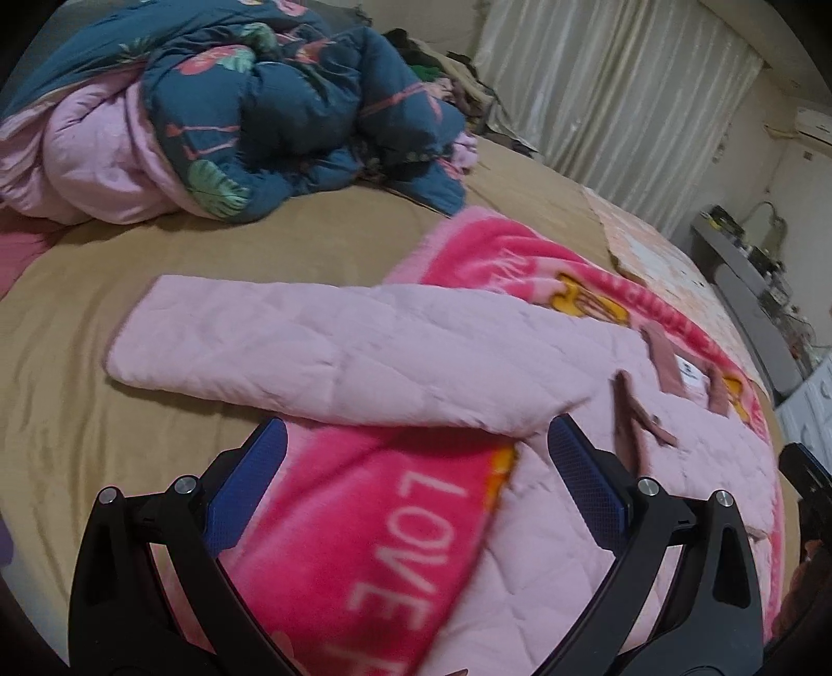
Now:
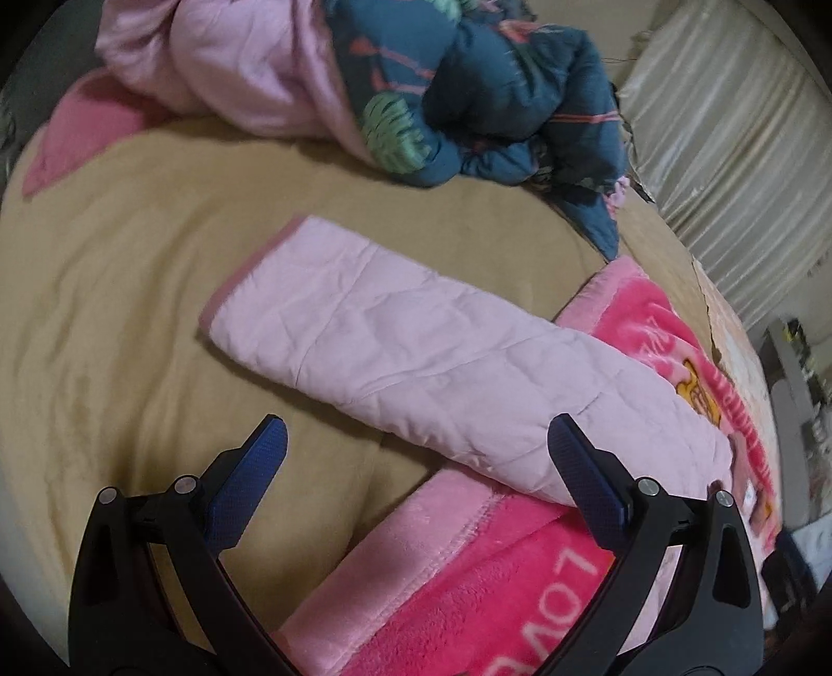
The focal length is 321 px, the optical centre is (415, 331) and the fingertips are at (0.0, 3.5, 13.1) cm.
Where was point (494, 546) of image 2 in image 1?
[313, 472]
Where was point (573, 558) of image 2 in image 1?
[423, 480]
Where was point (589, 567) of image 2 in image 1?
[453, 488]
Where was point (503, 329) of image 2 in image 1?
[302, 306]
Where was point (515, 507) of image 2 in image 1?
[330, 437]
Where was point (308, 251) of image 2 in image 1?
[160, 299]
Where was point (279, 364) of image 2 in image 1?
[146, 376]
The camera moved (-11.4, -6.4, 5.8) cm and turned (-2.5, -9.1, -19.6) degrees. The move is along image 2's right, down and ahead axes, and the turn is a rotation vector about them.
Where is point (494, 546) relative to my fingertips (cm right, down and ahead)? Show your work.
In image 1: (313, 472)
Lens distortion: too large to triangulate
Depth by eye ≈ 15.8 cm
Right of the camera ≈ 4.8 cm
Down from the camera ≈ 13.0 cm
From the fingertips = (right, down, depth) − fingertips = (4.8, 13.0, 15.8) − (0.0, 3.5, 13.1) = (4.8, 9.5, 2.7) cm
Between the fingers? no
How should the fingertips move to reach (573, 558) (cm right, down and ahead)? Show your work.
In image 1: (423, 480)
Lens distortion: too large to triangulate
Depth by eye ≈ 17.6 cm
Right of the camera ≈ 12.0 cm
Down from the camera ≈ 17.2 cm
From the fingertips = (right, down, depth) − fingertips = (12.0, 17.2, 17.6) − (0.0, 3.5, 13.1) = (12.0, 13.7, 4.5) cm
Between the fingers? no
